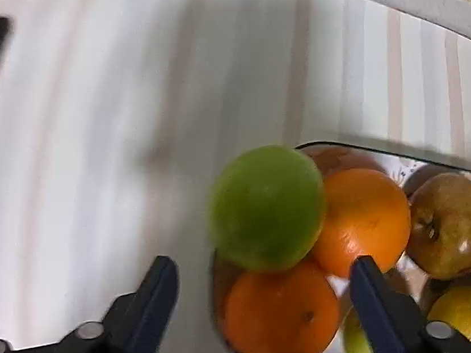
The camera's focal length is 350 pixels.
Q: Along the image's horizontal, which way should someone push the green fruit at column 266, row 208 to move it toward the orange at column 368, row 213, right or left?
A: right
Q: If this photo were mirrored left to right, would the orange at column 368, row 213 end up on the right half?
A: no
